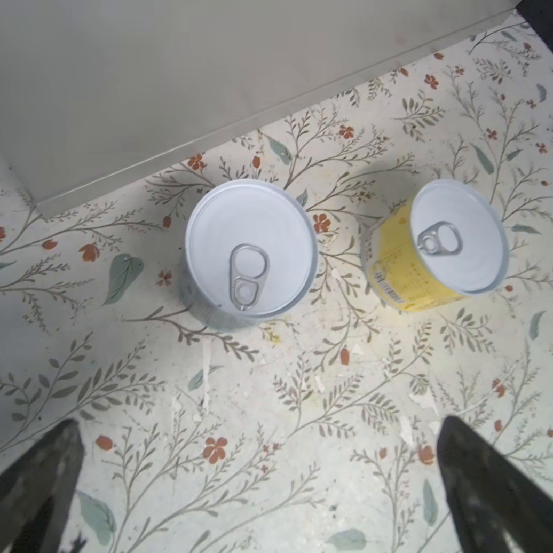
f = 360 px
Operator: Could you work out how far sideways the hand must move to line up with the blue-grey can at pixel (248, 250)? Measure in cm.
Robot: 0.3 to the left
